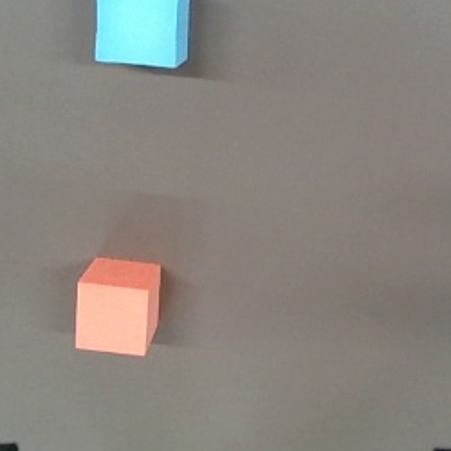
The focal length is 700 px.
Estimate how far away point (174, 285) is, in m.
0.643
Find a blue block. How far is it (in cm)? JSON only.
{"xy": [141, 22], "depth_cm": 51.3}
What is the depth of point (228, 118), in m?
0.595
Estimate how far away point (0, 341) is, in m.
0.663
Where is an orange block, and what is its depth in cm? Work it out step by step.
Position in the image: (118, 305)
Endpoints: (112, 352), (122, 260)
Size in the image = √((122 − 112)² + (352 − 260)²) = 93 px
Physical size ≈ 8.1 cm
Distance from the camera = focal length × physical size / size in the image = 700 × 8.1 / 93 = 61.0 cm
